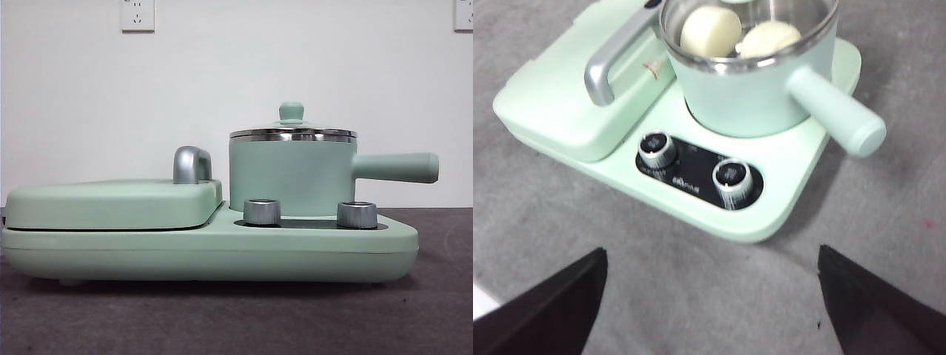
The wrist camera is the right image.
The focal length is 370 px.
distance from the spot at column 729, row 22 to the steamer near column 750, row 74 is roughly 99 mm
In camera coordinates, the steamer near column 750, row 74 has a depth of 283 mm.
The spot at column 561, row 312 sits 93 mm from the camera.
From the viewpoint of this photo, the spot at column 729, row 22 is 353 mm away.
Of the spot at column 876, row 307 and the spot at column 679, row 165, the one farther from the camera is the spot at column 679, row 165.
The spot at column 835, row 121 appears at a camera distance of 264 mm.
